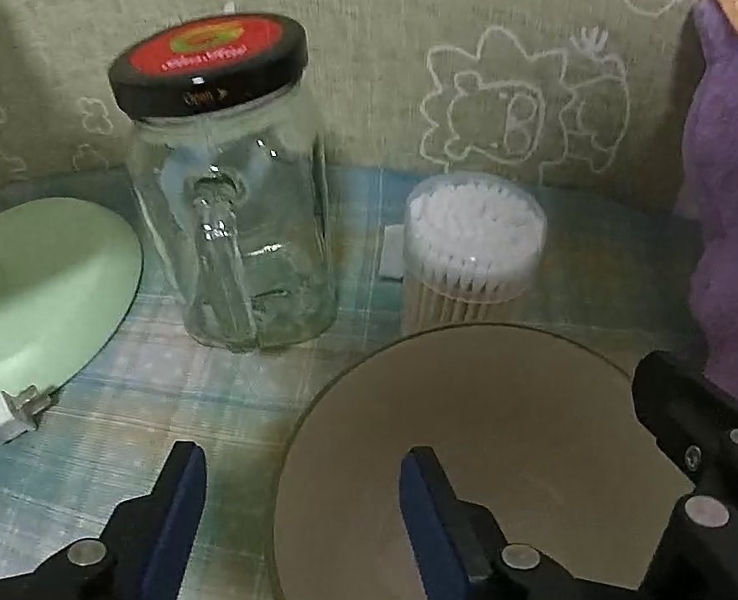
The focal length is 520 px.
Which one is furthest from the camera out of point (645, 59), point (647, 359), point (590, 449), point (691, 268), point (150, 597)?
point (691, 268)

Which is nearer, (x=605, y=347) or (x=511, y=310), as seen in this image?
(x=511, y=310)

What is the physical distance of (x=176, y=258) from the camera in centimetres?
18.5

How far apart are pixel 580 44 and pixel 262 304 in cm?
21.6

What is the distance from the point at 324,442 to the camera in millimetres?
141

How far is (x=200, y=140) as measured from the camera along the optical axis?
0.15m

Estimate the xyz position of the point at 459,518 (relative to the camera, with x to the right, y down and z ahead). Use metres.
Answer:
(0.018, 0.040, 0.088)

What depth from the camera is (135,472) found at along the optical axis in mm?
197

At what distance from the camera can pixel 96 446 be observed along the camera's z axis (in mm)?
204

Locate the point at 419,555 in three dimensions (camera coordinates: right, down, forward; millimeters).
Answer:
(11, 50, 93)

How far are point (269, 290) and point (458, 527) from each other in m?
0.14

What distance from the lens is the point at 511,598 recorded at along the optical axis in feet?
0.23

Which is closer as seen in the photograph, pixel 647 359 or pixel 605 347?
pixel 647 359

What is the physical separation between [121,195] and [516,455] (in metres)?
0.29

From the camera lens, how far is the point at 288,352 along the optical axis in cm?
24.0

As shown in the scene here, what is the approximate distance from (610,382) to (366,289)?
14.4 centimetres

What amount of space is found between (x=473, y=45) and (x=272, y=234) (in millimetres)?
163

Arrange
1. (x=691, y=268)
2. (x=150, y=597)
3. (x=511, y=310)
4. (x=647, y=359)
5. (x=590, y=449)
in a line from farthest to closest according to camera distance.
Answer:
(x=691, y=268), (x=511, y=310), (x=590, y=449), (x=647, y=359), (x=150, y=597)

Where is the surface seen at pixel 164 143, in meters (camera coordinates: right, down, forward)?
(-0.066, -0.053, 0.156)

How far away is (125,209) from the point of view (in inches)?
12.05

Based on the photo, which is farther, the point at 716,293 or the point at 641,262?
the point at 641,262

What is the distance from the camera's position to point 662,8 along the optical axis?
21.2 centimetres

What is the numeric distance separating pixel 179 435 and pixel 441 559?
160 millimetres
